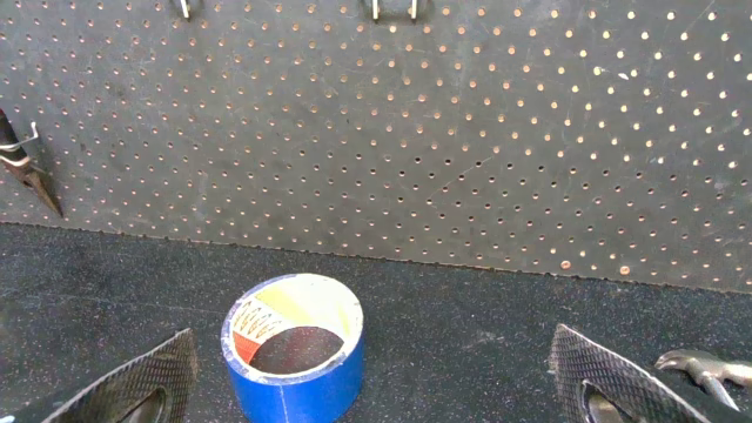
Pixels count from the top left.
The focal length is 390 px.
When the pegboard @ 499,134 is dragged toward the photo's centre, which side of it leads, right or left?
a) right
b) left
b)

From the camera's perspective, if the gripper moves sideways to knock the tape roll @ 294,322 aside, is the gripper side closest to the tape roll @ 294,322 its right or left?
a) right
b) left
b)

